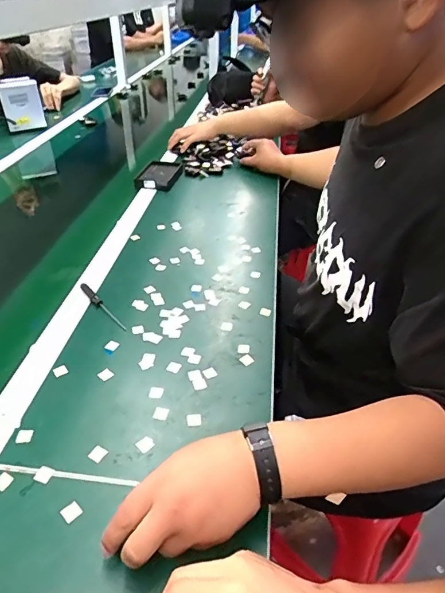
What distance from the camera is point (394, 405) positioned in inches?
17.06

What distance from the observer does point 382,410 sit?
42.8 centimetres

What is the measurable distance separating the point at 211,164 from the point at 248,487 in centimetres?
97.5

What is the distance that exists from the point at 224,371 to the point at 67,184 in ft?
5.35

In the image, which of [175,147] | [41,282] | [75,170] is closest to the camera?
[41,282]

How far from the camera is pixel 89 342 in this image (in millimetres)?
621

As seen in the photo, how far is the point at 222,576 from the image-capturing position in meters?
0.31

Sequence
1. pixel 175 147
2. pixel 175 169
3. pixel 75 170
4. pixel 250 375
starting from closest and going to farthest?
pixel 250 375
pixel 175 169
pixel 175 147
pixel 75 170

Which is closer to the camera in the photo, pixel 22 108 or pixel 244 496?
pixel 244 496

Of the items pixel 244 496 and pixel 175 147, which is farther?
pixel 175 147

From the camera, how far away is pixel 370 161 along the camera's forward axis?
487mm

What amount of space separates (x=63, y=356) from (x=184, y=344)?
16.7 centimetres

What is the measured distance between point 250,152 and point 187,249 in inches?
19.31

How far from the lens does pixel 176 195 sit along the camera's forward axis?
3.447 ft

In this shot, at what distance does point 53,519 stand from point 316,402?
39.4cm

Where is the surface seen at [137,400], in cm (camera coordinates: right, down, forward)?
(-10.7, 13.1, 54.0)

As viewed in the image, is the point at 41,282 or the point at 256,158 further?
the point at 256,158

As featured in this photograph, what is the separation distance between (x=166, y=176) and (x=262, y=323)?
59.2 cm

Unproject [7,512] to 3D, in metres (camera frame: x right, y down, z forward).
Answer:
(-0.213, 0.214, 0.424)

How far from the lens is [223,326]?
65.8 centimetres

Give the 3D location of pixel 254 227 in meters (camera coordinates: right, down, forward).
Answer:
(0.069, -0.146, 0.912)

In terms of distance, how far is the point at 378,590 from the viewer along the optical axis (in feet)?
1.13

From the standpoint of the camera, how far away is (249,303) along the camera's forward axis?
701 millimetres
